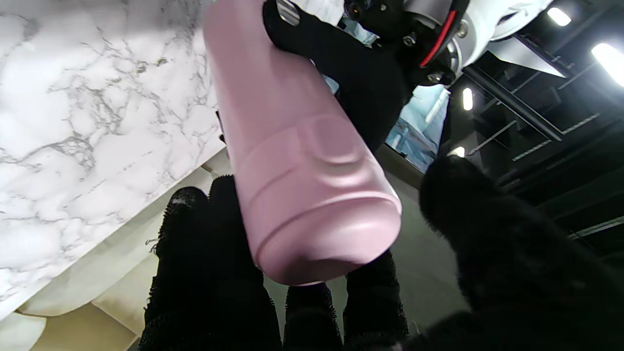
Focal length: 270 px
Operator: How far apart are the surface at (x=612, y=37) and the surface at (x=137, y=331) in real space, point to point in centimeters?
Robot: 476.6 centimetres.
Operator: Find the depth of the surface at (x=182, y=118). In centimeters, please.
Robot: 38.5 centimetres.
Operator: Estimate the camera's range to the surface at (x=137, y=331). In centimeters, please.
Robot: 48.6 centimetres.
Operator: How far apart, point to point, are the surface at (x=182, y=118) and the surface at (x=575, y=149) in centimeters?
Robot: 349.6 centimetres.
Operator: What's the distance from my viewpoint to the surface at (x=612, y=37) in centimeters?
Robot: 285.3 centimetres.
